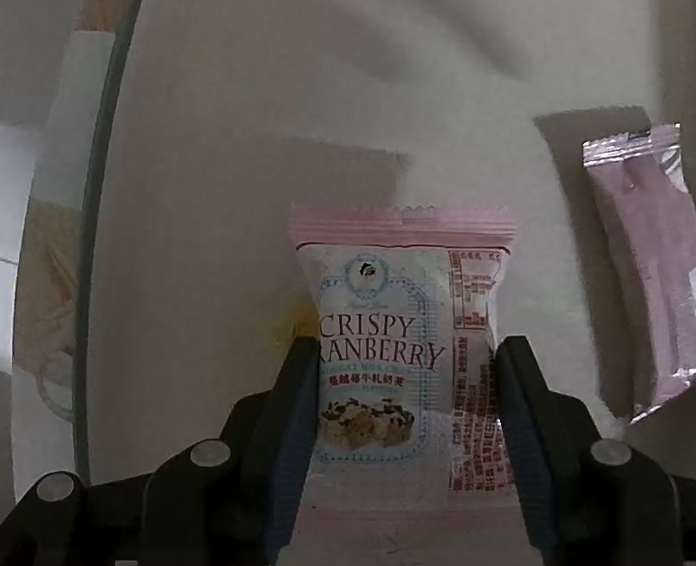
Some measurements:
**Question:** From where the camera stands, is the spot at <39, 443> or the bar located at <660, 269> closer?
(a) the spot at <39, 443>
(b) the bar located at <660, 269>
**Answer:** b

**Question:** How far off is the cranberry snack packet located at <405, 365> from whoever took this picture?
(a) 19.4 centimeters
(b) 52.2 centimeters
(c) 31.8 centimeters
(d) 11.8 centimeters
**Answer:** d

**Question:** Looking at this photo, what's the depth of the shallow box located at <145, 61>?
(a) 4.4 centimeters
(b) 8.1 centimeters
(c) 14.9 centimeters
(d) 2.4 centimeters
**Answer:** c

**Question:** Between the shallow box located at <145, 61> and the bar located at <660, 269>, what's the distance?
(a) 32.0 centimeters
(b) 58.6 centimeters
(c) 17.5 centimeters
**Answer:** c

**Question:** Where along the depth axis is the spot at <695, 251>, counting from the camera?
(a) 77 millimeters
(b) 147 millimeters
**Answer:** b

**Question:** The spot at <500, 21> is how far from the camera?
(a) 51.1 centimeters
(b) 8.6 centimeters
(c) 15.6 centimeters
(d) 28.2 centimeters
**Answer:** c

